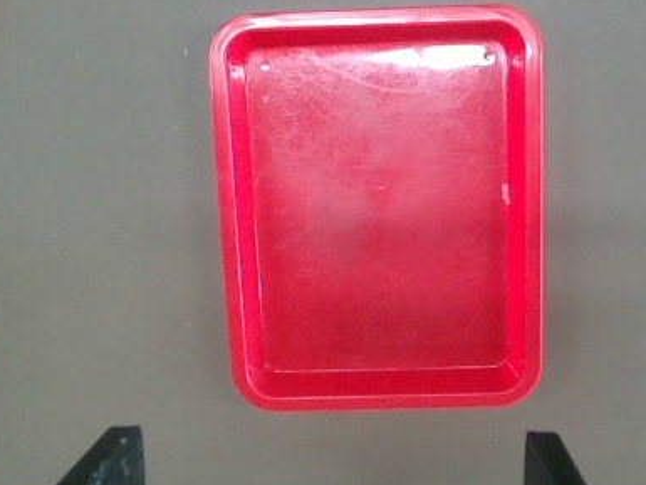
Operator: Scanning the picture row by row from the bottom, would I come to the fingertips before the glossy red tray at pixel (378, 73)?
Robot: yes
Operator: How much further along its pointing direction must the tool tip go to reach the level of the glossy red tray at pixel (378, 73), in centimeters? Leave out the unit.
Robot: 40.0
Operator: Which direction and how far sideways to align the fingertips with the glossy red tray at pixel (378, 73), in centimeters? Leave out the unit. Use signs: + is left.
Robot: -1.0
